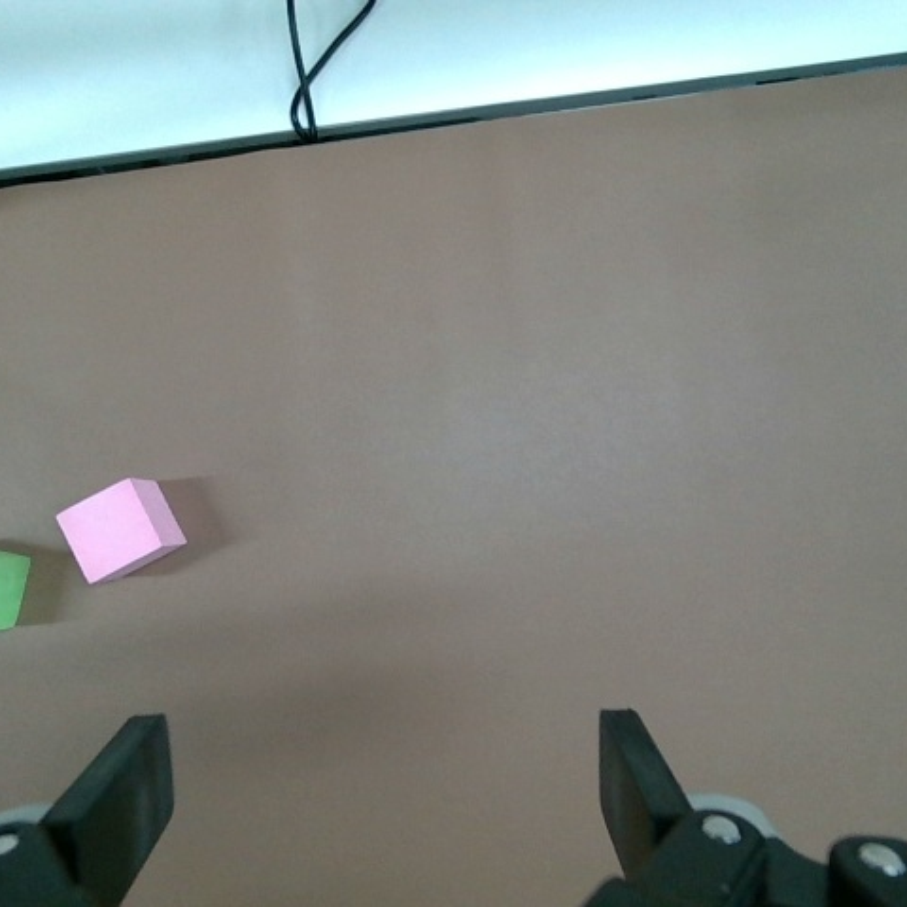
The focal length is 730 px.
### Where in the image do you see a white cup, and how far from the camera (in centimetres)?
This photo doesn't show any white cup.

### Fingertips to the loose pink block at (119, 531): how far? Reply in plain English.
The gap is 44.8 cm.

